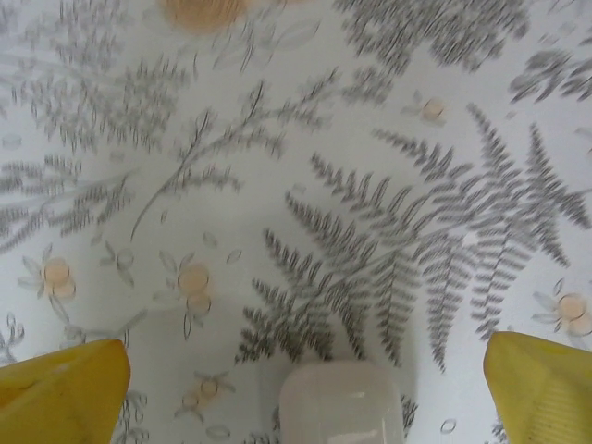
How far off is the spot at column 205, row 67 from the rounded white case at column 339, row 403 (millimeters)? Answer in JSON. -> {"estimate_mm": 149}
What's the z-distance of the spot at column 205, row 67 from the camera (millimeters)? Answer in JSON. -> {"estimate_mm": 159}
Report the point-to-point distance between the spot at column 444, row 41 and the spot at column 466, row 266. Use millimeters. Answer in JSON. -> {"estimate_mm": 100}
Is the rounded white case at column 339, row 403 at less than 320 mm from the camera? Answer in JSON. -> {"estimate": true}
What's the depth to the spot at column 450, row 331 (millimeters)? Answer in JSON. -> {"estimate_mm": 146}
